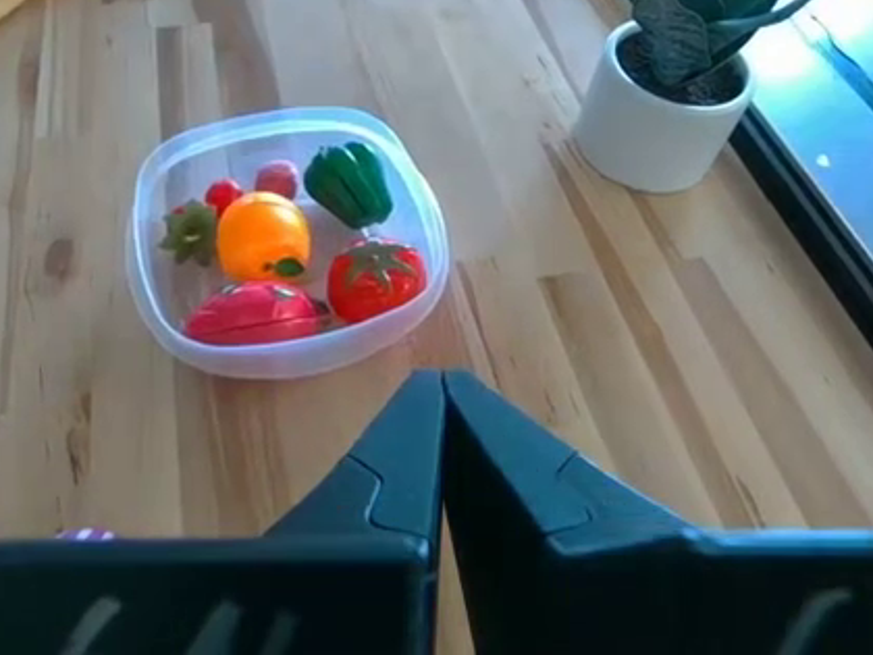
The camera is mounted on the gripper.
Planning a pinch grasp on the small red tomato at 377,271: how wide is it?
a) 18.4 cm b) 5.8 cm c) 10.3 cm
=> b
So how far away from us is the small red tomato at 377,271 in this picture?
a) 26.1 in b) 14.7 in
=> b
